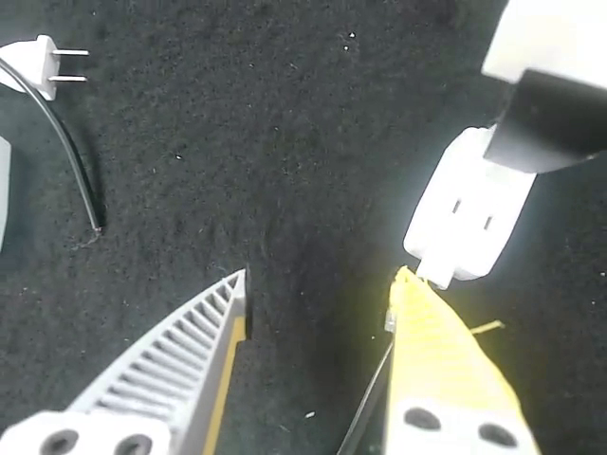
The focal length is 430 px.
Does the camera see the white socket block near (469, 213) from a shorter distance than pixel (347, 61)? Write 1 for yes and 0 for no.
1
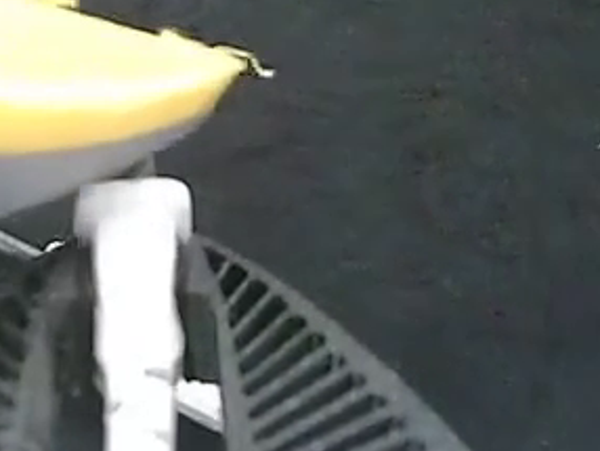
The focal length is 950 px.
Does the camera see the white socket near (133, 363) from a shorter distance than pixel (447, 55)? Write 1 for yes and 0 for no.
1
